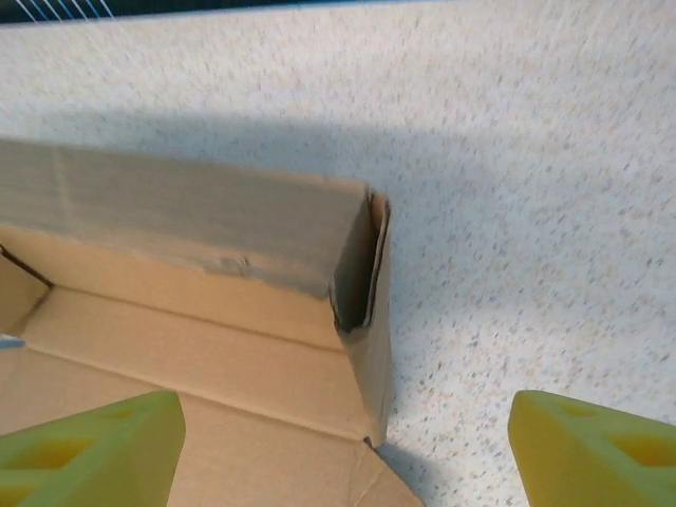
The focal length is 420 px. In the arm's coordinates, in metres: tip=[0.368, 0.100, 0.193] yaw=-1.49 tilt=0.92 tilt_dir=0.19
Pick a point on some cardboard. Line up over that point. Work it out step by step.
Cardboard: at (289, 356)
Spot straight below the gripper: (384, 440)
Error right in the image ≈ -0.063 m
Error up in the image ≈ 0.054 m
Image right, in the arm's axes = (cos(yaw), sin(yaw)) = (cos(-1.49), sin(-1.49)) = (0.081, -0.997)
Image up, in the arm's axes = (-sin(yaw), cos(yaw)) = (0.997, 0.081)
Move = error right × image right + error up × image up = -0.063 × (0.081, -0.997) + 0.054 × (0.997, 0.081) = (0.049, 0.067) m
Target = tip + move = (0.368, 0.100) + (0.049, 0.067) = (0.417, 0.167) m
Distance to move = √(0.049² + 0.067²) = 0.083 m
Lined up to begin with (within 0.02 m)? 0.083 ≥ 0.02, so no
